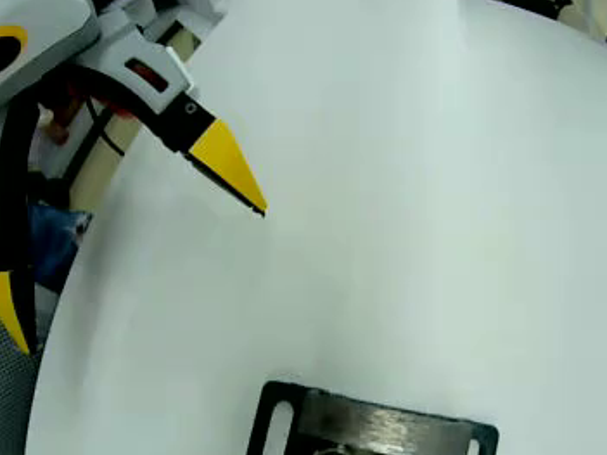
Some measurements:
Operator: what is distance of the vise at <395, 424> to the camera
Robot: around 13.7 cm
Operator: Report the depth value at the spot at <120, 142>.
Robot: around 136.4 cm
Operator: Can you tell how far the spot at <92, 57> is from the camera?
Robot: around 14.1 cm
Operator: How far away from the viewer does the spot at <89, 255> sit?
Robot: around 25.4 cm
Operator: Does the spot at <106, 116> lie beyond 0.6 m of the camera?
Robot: yes
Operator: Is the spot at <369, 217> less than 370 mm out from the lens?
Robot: yes
